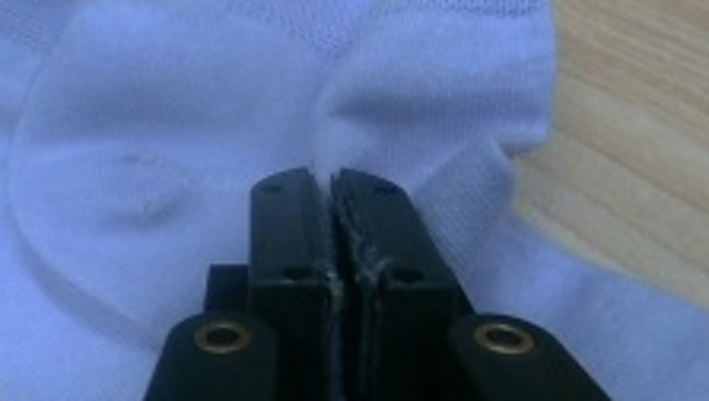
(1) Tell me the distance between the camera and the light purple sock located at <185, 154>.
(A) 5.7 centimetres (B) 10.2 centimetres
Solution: (B) 10.2 centimetres
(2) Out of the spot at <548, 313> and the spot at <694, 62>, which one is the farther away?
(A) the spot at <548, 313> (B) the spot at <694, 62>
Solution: (B) the spot at <694, 62>
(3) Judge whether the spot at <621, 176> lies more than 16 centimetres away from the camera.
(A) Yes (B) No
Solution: (B) No
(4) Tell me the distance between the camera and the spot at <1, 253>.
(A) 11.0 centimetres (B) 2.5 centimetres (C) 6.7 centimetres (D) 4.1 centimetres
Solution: (A) 11.0 centimetres
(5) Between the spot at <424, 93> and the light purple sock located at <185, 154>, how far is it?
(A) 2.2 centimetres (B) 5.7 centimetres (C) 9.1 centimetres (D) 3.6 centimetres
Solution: (D) 3.6 centimetres
